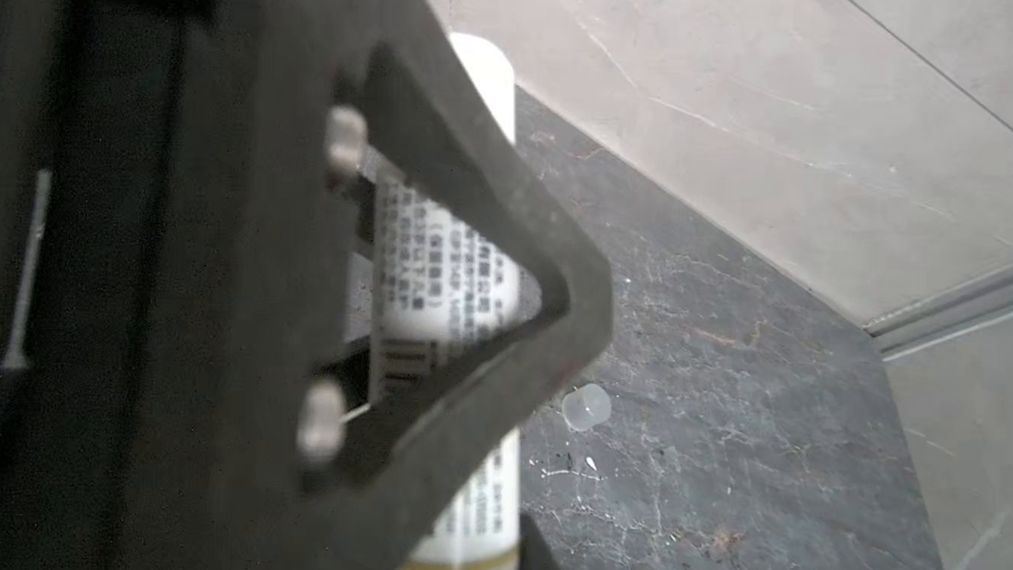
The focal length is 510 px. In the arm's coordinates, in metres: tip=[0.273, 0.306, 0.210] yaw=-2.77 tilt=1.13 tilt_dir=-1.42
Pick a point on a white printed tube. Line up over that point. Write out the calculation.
White printed tube: pixel (439, 290)
Where the gripper would land: (436, 530)
Error right in the picture ~ -0.016 m
Error up in the picture ~ 0.025 m
Picture right, in the arm's axes = (cos(yaw), sin(yaw)) = (cos(-2.77), sin(-2.77)) = (-0.932, -0.363)
Picture up, in the arm's axes = (-sin(yaw), cos(yaw)) = (0.363, -0.932)
Move = error right * picture right + error up * picture up = -0.016 * (-0.932, -0.363) + 0.025 * (0.363, -0.932) = (0.024, -0.017) m
New position = tip + move = (0.273, 0.306) + (0.024, -0.017) = (0.297, 0.289) m
Length of the move = sqrt(0.024**2 + (-0.017)**2) = 0.029 m
Lined up before the move (within 0.02 m)? 0.029 >= 0.02, so no
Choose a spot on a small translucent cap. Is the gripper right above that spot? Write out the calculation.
Small translucent cap: pixel (586, 407)
Where the gripper would land: (436, 530)
Error right in the picture ~ 0.198 m
Error up in the picture ~ 0.102 m
Picture right, in the arm's axes = (cos(yaw), sin(yaw)) = (cos(-2.77), sin(-2.77)) = (-0.932, -0.363)
Picture up, in the arm's axes = (-sin(yaw), cos(yaw)) = (0.363, -0.932)
Move = error right * picture right + error up * picture up = 0.198 * (-0.932, -0.363) + 0.102 * (0.363, -0.932) = (-0.148, -0.167) m
New position = tip + move = (0.273, 0.306) + (-0.148, -0.167) = (0.125, 0.139) m
Length of the move = sqrt((-0.148)**2 + (-0.167)**2) = 0.223 m
Lined up (within 0.02 m)? 0.223 >= 0.02, so no
